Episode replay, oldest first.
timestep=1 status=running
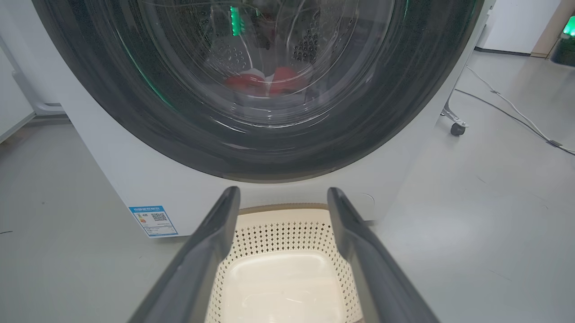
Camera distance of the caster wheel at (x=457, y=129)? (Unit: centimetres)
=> ~92.8 centimeters
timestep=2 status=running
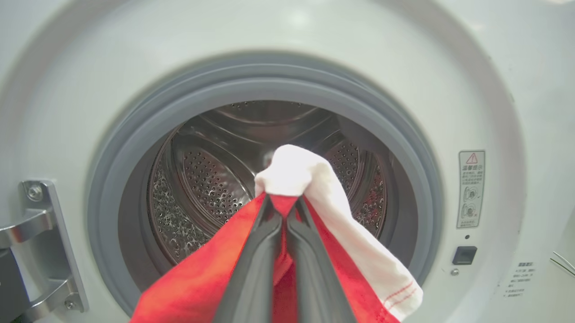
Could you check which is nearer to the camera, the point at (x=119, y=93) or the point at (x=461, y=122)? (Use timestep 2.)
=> The point at (x=119, y=93)
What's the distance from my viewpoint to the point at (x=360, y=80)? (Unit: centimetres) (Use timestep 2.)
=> ~14.4 centimeters
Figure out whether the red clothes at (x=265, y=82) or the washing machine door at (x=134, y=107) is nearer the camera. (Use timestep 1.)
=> The washing machine door
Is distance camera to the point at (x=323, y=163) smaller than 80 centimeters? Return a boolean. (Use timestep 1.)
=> True
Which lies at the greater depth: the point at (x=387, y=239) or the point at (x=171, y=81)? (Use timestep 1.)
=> The point at (x=387, y=239)
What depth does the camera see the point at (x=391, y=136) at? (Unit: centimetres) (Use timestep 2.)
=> ~15.7 centimeters
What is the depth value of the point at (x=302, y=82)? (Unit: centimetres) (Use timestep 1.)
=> ~35.4 centimeters
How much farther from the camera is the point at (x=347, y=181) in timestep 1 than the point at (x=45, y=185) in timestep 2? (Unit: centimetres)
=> 27.9 centimeters
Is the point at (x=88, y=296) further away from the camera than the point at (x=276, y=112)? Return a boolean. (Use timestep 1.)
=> True
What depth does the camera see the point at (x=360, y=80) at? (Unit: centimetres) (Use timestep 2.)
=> ~14.4 centimeters
